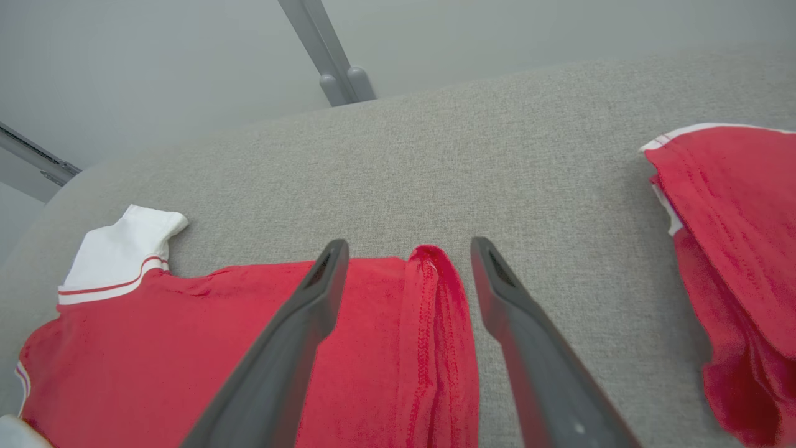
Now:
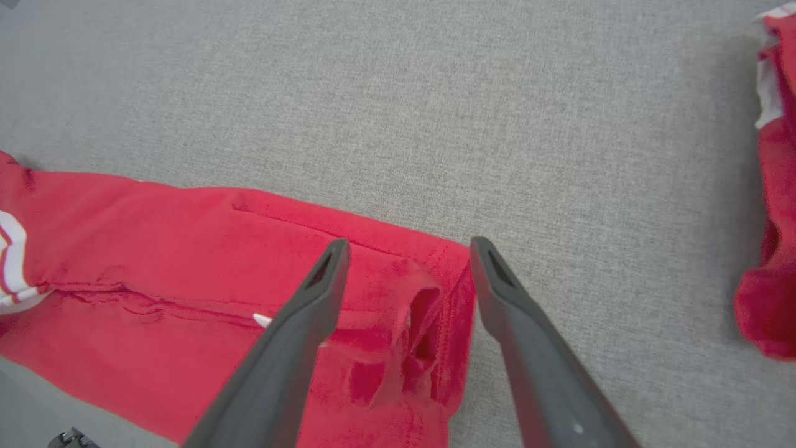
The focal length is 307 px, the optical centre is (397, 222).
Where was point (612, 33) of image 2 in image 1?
[536, 177]
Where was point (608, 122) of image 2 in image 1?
[552, 250]
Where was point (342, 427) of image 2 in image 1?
out of view
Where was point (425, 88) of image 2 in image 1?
[401, 245]
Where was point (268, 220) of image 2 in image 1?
hidden
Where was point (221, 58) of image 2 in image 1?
[233, 241]
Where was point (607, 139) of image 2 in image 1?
[555, 265]
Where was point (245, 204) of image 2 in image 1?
hidden
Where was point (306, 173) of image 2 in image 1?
hidden
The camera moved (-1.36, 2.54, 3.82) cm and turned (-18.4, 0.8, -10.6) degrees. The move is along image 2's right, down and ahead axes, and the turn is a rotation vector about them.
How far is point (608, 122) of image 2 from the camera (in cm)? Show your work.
Same point in image 1: (552, 250)
Lens distortion: small
Corrected for the turn = (552, 250) rotated by (18.4, -0.8, 10.6) degrees = (549, 179)
Parallax in x = 549 - 608 = -59 px
Pixels from centre = 549 - 397 = 152 px
Depth = (focal length * move right - pixels from centre * move ahead) / parallax = (307 * (-1.36) - 152 * 3.82) / (-59) = (-417.52 - 580.64) / (-59) = -998.16 / (-59) = 16.9 cm
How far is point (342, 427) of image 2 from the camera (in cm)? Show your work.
Same point in image 1: out of view, so can't triangulate
Depth by eye ~ 13.9 cm
